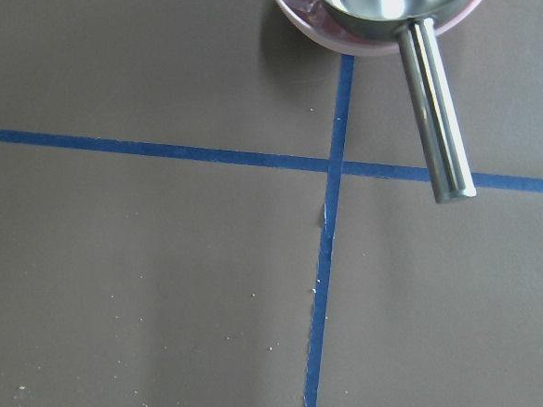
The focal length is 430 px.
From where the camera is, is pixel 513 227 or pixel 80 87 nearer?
pixel 513 227

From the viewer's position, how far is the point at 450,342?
0.320 m

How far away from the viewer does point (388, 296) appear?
324 millimetres

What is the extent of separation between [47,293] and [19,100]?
6.18 inches

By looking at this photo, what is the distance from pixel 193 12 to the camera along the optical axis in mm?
333

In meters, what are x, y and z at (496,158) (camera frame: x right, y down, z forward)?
(0.165, -0.033, 0.317)

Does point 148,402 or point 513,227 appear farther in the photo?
point 148,402

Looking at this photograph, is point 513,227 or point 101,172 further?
point 101,172

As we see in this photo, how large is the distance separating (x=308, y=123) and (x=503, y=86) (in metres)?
0.144

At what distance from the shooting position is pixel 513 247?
317 mm

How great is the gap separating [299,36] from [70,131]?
0.641ft

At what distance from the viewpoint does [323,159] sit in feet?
1.070

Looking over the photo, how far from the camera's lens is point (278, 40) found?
0.328 m

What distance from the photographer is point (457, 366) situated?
0.320 m

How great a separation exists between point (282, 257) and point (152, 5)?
8.73 inches

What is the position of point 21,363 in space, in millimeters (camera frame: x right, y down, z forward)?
(-203, 131, 346)

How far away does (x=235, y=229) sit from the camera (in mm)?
332

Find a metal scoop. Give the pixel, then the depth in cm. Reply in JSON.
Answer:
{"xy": [377, 0], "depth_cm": 23.9}
